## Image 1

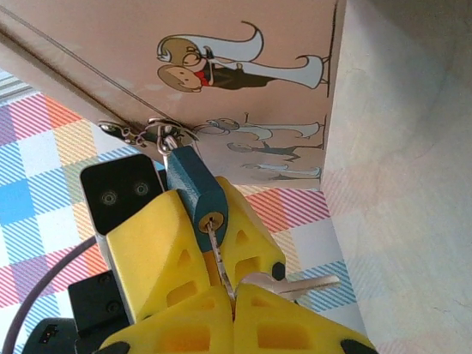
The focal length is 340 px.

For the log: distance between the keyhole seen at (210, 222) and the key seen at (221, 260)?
roughly 1.5 cm

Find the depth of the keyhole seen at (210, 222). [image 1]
roughly 9.8 cm

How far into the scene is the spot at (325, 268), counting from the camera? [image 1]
roughly 67.1 cm

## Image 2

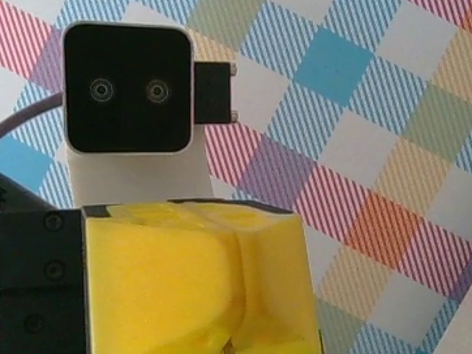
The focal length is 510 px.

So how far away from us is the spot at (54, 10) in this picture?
roughly 76.4 cm

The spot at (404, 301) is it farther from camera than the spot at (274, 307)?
yes

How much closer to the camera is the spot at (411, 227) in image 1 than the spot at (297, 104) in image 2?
48.7 cm

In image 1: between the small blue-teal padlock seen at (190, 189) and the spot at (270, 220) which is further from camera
the spot at (270, 220)

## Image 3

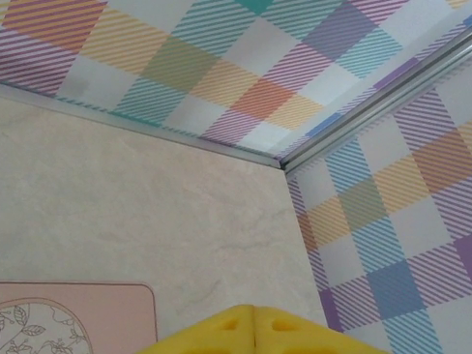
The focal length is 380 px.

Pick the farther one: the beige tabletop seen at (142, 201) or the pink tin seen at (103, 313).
the beige tabletop

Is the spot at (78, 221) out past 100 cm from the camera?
no

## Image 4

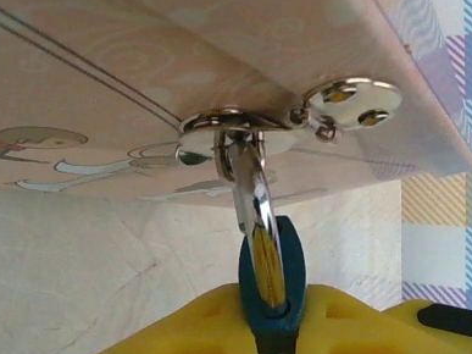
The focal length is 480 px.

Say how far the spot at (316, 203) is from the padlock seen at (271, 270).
roughly 29.9 cm

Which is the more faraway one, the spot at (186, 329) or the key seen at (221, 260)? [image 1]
the key seen at (221, 260)

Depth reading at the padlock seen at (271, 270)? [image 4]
roughly 8.0 cm

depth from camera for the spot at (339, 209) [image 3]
roughly 79.6 cm

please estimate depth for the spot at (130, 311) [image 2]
roughly 9.5 cm

